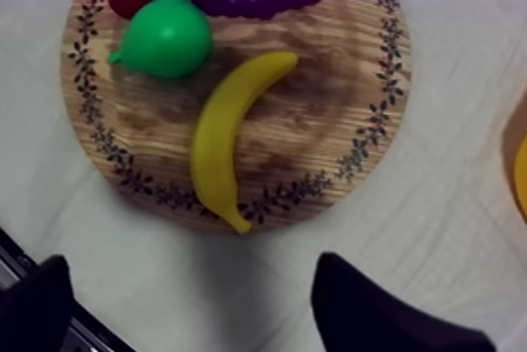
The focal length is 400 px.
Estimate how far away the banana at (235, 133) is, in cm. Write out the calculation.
Actual span ≈ 12.3 cm
Opposite edges: (213, 211), (257, 56)
Span in the image = √((257 - 213)² + (211 - 56)²) = 161 px
Depth = focal length × actual span / span in the image = 400 × 12.3 / 161 = 30.6 cm
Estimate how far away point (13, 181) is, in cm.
35.4
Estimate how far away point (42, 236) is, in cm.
35.8
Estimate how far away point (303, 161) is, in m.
0.318
